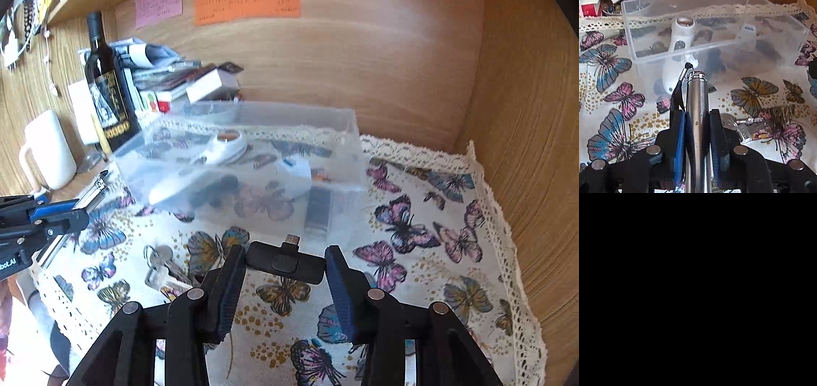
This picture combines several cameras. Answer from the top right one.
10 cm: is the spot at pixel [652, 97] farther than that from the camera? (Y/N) Y.
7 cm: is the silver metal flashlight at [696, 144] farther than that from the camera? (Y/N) Y.
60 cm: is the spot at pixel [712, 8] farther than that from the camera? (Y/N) N.
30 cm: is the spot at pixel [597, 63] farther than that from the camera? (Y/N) N.
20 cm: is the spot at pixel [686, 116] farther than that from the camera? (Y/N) N.
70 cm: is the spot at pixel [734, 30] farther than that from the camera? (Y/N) N.
